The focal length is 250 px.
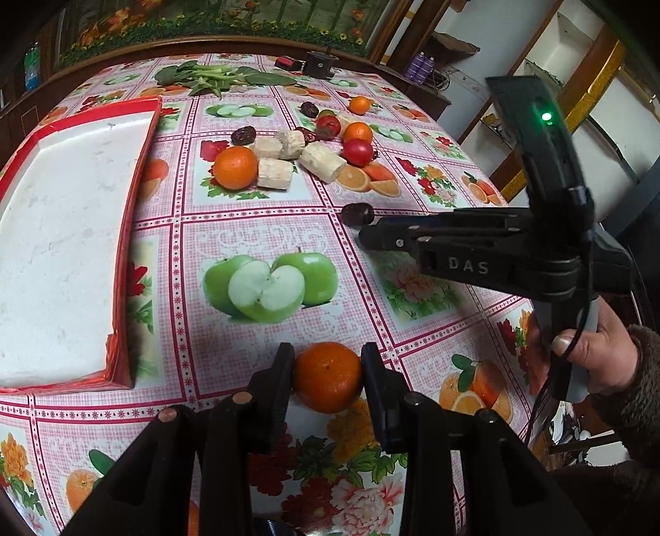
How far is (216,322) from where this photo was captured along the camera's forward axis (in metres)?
0.13

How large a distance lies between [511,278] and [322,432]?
117 mm

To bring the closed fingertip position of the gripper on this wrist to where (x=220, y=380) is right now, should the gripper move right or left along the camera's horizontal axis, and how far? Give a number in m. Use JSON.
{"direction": "left", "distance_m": 0.055}

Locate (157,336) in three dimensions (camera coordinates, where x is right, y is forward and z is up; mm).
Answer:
(-92, 114, -28)

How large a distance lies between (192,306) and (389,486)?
0.501ft

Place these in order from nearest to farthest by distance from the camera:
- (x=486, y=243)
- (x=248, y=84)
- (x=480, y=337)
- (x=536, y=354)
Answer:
(x=486, y=243) < (x=536, y=354) < (x=480, y=337) < (x=248, y=84)

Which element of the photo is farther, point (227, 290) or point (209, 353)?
point (227, 290)

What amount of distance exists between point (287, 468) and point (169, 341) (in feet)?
0.29

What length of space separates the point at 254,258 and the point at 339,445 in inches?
4.84

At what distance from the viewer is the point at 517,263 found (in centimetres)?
8.2

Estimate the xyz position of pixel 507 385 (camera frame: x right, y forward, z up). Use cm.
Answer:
(16.4, 17.3, -9.1)

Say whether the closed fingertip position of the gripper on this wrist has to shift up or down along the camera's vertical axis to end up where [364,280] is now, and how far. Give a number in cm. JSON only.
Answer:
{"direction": "up", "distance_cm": 3.7}

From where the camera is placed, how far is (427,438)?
2.28 inches

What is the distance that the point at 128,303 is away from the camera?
0.373 feet

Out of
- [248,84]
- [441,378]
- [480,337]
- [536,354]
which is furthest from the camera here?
[248,84]

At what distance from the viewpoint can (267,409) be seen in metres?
0.07

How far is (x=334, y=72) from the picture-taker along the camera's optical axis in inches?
19.03

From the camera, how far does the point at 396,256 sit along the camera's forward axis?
204 millimetres

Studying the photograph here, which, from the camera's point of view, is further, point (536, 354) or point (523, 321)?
point (523, 321)

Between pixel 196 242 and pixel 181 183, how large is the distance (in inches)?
2.55

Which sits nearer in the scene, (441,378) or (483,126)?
(441,378)

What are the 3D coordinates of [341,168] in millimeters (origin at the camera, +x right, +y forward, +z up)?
(14, 215, 106)

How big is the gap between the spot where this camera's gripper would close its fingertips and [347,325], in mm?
31

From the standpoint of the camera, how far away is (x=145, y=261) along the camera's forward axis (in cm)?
13.0

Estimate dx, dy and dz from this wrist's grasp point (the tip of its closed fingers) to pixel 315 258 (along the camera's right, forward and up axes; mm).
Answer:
(-7, 44, 52)

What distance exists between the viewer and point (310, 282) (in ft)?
0.54

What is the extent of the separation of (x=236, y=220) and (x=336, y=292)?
0.286 ft
